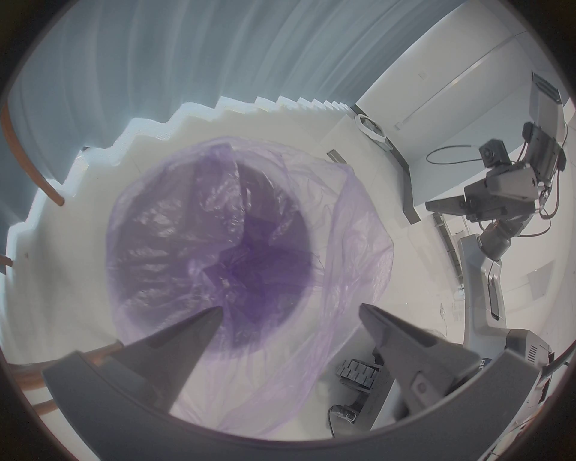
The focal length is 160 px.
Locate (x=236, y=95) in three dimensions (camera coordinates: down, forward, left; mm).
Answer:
(-667, 590, 255)

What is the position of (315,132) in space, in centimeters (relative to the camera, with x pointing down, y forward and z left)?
(-57.1, 80.2, -15.4)

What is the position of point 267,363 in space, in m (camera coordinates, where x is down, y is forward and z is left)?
(0.349, 0.334, 0.056)

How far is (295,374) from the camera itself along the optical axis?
34.4 cm

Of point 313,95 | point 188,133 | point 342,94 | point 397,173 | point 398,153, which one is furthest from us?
point 398,153

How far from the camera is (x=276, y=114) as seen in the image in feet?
2.331

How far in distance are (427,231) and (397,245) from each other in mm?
786

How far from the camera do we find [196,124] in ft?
1.602

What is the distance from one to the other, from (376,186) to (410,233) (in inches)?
16.84

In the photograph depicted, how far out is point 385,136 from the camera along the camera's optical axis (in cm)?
137.2

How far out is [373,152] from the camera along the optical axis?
3.838 ft

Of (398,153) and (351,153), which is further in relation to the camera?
(398,153)

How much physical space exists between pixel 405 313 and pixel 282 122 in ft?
3.866

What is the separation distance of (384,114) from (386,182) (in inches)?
44.39

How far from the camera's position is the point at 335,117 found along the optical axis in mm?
1061

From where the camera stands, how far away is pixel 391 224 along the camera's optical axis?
2.771 feet

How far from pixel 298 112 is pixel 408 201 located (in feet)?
3.499

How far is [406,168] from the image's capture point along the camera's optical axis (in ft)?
5.186

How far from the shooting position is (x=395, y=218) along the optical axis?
0.905 metres

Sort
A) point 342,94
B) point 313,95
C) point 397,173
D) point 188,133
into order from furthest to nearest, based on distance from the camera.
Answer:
point 397,173 > point 342,94 > point 313,95 > point 188,133

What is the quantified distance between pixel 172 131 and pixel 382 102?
2078mm

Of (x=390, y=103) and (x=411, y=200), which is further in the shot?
(x=390, y=103)

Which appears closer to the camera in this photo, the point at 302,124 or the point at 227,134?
the point at 227,134
